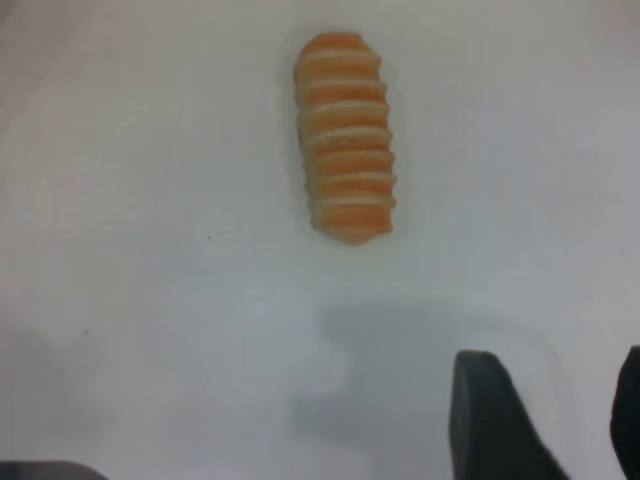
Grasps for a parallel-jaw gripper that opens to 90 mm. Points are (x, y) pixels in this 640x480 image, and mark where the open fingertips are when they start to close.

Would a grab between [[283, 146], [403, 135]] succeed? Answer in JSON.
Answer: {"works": true}

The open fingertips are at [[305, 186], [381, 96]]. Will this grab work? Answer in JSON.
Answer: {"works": false, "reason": "too_narrow"}

